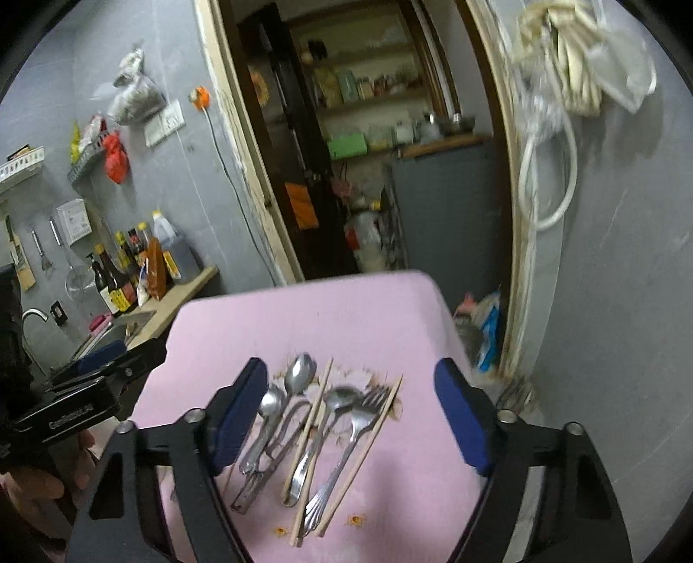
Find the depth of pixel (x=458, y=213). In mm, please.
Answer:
Approx. 970 mm.
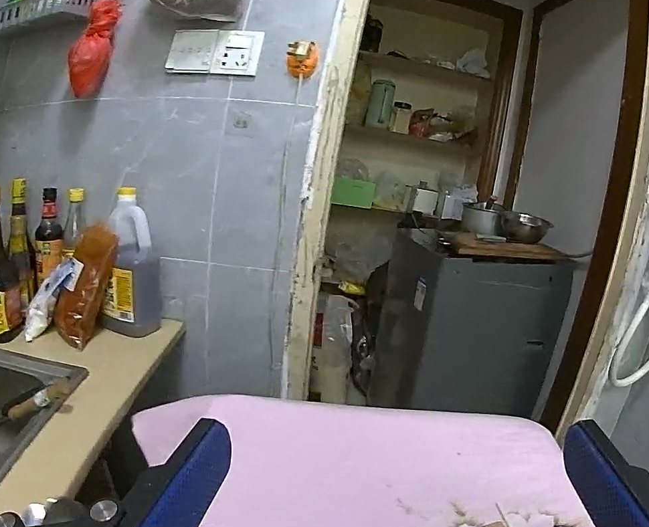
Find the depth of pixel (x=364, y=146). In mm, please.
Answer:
Approx. 2031 mm.
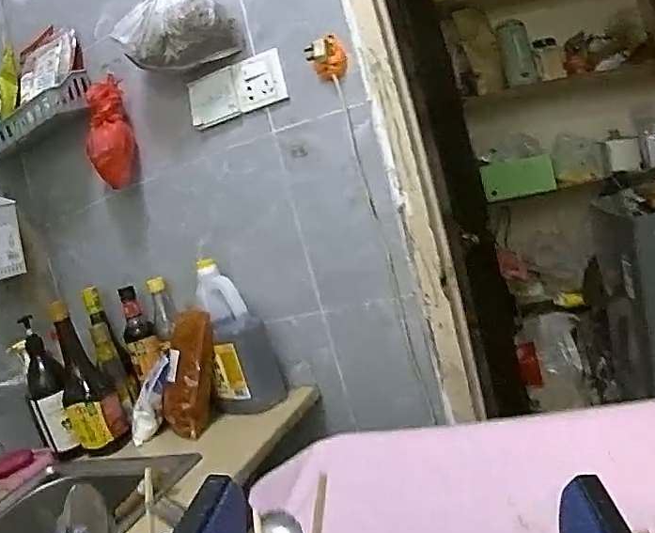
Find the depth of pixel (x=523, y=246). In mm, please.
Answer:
Approx. 2045 mm.
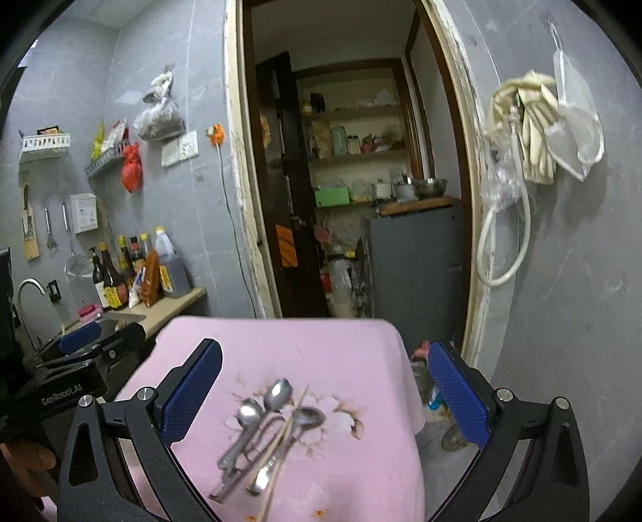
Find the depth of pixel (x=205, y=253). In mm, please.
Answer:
Approx. 785 mm.
